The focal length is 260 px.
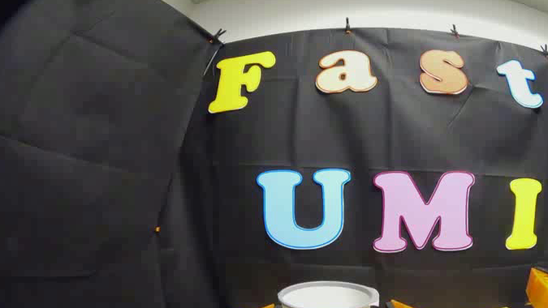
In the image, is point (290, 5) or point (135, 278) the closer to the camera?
point (135, 278)

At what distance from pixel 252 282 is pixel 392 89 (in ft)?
2.99

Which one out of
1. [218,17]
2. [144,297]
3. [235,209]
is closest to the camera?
[144,297]

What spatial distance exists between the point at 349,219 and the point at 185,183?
572 mm

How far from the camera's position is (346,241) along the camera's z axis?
74.3cm

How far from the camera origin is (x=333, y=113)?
88.1 centimetres

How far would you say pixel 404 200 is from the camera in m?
0.73

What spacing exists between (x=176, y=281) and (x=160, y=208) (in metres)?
0.27

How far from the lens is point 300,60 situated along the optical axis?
3.218ft

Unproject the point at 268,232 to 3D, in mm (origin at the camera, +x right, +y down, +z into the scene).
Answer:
(-24, 286, 802)

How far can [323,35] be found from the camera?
995 millimetres

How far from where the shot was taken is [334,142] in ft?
2.79

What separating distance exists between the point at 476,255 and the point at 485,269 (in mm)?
78

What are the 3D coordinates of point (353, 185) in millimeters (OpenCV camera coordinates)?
(252, 111, 792)

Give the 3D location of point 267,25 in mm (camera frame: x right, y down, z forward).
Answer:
(-67, -719, 1127)

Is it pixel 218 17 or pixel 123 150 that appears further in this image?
pixel 218 17

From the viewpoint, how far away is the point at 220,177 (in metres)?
0.89

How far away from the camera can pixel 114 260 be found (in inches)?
22.15

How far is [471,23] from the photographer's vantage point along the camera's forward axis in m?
0.91

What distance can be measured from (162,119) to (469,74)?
1.16 m

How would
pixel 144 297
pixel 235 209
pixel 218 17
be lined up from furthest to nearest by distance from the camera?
1. pixel 218 17
2. pixel 235 209
3. pixel 144 297

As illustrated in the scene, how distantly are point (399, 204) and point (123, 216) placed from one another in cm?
83.6
